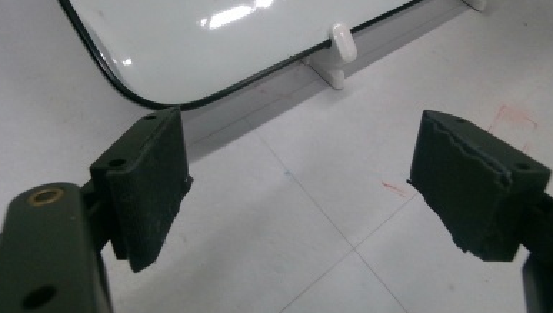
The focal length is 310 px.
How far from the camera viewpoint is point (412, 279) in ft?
0.47

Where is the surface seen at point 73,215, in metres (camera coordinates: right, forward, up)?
(-0.042, 0.064, -0.012)

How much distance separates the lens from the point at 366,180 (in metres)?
0.17

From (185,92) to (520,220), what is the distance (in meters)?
0.13

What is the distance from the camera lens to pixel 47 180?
0.488ft

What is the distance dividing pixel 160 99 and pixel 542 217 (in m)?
0.14

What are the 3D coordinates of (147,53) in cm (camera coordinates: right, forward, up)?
(-5.4, 13.2, 4.4)

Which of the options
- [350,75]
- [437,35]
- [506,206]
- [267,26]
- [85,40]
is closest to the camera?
[506,206]

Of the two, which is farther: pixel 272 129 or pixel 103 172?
pixel 272 129

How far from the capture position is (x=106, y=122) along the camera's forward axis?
0.17m

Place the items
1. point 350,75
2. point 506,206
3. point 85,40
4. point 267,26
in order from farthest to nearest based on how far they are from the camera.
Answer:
1. point 350,75
2. point 267,26
3. point 85,40
4. point 506,206

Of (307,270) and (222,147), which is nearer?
(307,270)

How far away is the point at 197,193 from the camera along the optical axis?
0.502 ft

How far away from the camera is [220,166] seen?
0.16 meters

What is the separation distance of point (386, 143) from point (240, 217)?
0.10 meters

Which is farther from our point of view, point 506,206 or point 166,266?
point 166,266

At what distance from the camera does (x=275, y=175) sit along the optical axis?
16.3cm

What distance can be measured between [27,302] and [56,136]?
0.454 ft

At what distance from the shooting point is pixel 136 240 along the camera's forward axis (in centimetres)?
7.7

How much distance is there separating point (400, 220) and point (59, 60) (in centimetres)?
21.5

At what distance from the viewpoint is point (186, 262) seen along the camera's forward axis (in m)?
0.14

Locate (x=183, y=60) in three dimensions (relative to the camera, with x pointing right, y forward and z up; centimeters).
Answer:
(-4.1, 13.9, 4.3)

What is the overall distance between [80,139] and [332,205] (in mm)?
134
